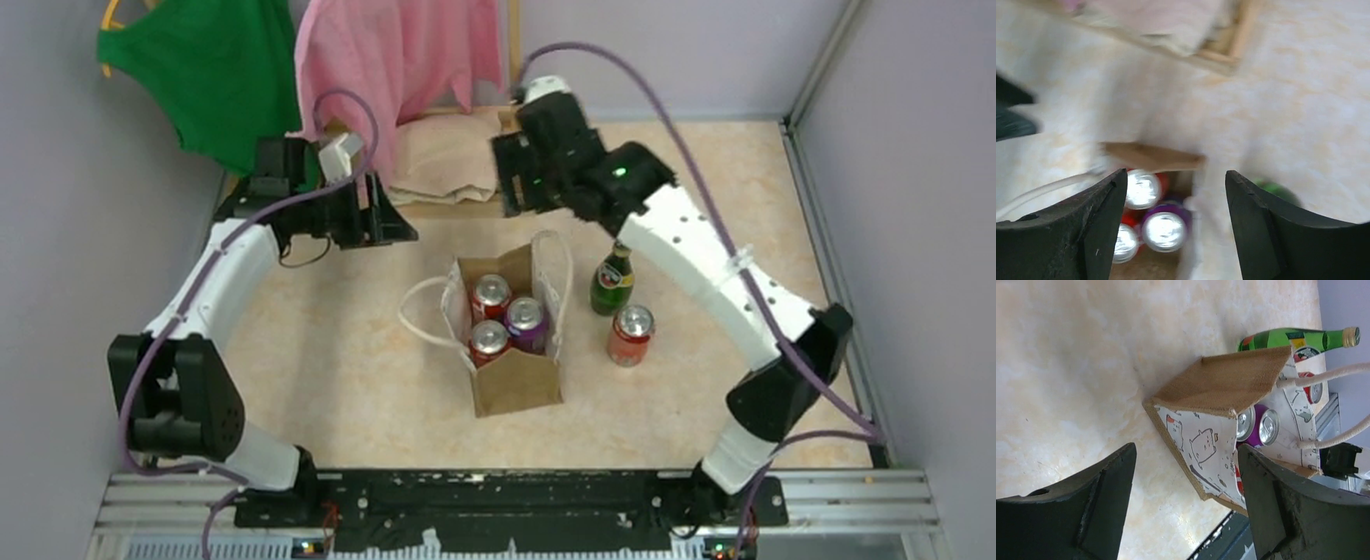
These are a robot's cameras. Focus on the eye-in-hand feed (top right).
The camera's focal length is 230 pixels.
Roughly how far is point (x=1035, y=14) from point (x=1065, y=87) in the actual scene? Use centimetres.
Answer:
16cm
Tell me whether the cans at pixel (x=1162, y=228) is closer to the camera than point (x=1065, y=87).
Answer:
yes
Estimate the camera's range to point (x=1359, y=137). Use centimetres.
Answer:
40cm
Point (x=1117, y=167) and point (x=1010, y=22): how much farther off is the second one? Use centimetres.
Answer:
13cm
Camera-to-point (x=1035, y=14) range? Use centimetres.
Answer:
44cm
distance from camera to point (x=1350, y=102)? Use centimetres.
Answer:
40cm
